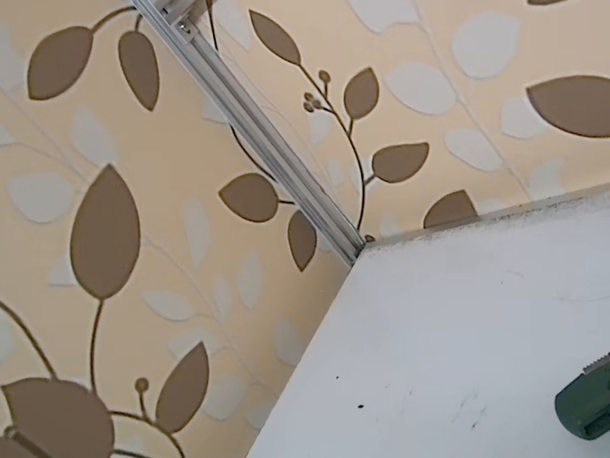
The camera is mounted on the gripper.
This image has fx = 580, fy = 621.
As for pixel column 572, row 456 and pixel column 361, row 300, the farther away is pixel column 361, row 300.
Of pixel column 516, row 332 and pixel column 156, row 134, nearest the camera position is pixel column 516, row 332.
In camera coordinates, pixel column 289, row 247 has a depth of 88.1 centimetres.
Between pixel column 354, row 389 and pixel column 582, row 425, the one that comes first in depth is pixel column 582, row 425.
